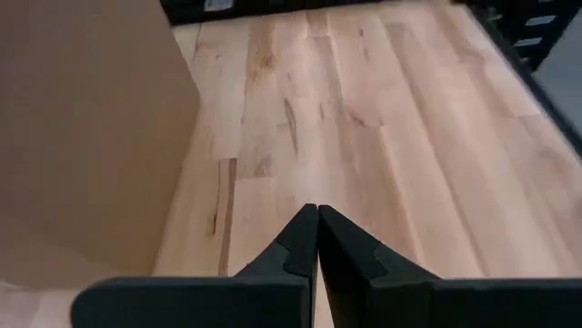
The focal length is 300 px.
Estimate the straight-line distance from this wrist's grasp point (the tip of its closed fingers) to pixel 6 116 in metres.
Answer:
0.170

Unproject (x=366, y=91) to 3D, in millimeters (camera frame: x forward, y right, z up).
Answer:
(395, 97, 102)

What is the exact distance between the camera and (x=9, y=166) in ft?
0.500

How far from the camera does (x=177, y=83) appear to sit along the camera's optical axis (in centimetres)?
33.0

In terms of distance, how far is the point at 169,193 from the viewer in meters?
0.310

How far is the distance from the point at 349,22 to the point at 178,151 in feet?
1.195

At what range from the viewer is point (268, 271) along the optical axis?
0.060m

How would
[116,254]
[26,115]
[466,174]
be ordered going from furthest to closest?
[466,174]
[116,254]
[26,115]

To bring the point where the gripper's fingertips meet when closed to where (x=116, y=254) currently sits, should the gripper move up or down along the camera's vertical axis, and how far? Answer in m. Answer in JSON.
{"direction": "down", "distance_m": 0.049}

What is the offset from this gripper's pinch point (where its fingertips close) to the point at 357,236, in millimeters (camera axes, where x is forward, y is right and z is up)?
(-32, 7, 1)

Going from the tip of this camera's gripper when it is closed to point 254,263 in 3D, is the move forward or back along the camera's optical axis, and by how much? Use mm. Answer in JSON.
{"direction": "back", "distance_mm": 45}

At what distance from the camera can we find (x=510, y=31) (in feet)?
1.911

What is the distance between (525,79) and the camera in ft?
1.256

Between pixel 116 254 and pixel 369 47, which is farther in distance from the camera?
pixel 369 47

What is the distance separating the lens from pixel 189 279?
0.035 meters

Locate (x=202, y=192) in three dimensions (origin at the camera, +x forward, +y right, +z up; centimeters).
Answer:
(32.0, -9.9, -2.7)

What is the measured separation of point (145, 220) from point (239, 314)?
0.868ft

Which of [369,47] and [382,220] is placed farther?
[369,47]

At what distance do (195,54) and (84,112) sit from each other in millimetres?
323

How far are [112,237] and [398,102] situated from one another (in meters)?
0.343

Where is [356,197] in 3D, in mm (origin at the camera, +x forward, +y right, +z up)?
(301, 65, -30)

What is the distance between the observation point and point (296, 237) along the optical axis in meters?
0.077

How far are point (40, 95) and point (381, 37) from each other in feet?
1.467

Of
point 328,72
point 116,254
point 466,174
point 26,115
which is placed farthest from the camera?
point 328,72

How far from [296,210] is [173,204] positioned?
13.2cm

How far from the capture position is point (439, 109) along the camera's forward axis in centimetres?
36.5

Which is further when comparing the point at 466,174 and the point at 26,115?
the point at 466,174
